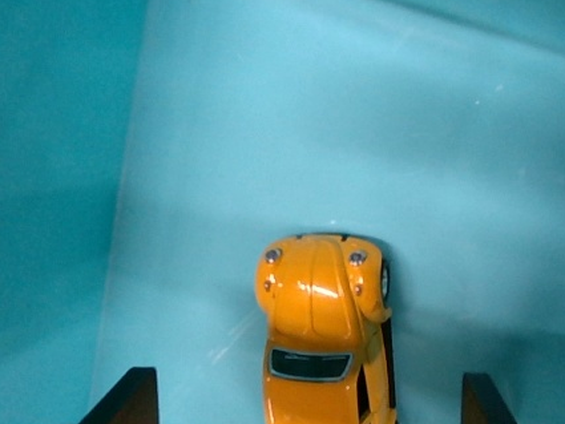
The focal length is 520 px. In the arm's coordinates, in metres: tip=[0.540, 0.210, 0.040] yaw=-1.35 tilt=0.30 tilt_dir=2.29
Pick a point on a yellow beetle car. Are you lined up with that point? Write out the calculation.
Yellow beetle car: pixel (323, 375)
Going straight down, the gripper lands at: (319, 385)
Offset right in the picture ≈ 0.001 m
Offset up in the picture ≈ 0.003 m
Picture right, in the arm's axes = (cos(yaw), sin(yaw)) = (cos(-1.35), sin(-1.35)) = (0.219, -0.976)
Picture up, in the arm's axes = (-sin(yaw), cos(yaw)) = (0.976, 0.219)
Move = offset right · picture right + offset up · picture up = 0.001 · (0.219, -0.976) + 0.003 · (0.976, 0.219) = (0.003, 0.000) m
Target = tip + move = (0.540, 0.210) + (0.003, 0.000) = (0.543, 0.210) m
Length of the move = √(0.003² + 0.000²) = 0.003 m
Lined up (within 0.02 m)? 0.003 < 0.02, so yes
